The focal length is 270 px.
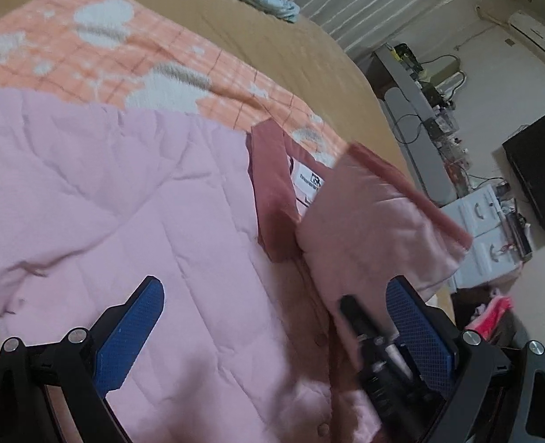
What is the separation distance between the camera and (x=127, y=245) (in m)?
0.168

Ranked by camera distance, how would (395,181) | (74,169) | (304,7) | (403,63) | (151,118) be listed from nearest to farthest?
(74,169), (395,181), (151,118), (304,7), (403,63)

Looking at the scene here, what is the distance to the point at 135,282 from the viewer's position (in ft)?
0.531

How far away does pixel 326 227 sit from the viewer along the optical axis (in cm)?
25.1

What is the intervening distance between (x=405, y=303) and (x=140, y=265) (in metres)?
0.161

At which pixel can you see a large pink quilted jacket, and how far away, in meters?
(96,197), 0.162 meters

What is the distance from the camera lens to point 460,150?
5.528 ft

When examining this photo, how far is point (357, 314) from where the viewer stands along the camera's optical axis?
19.6 centimetres

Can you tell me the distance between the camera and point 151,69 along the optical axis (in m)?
0.278

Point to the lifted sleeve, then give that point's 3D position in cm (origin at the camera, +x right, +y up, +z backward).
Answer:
(375, 228), at (8.3, -0.7, -21.0)

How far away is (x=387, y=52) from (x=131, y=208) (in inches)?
112.48

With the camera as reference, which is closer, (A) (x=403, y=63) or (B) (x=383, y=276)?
(B) (x=383, y=276)

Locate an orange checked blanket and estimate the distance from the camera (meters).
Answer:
(96, 43), 0.226 meters

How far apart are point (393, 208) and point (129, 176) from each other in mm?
206

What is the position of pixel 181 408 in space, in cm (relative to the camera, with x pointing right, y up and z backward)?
(-6.0, -12.6, -14.3)

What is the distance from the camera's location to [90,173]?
0.538 feet

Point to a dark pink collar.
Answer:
(273, 193)

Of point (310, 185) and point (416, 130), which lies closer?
point (310, 185)

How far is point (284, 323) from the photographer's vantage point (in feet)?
0.803

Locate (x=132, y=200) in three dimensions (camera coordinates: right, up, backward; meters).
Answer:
(-0.104, 0.015, -0.184)

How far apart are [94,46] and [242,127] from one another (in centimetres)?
23.4
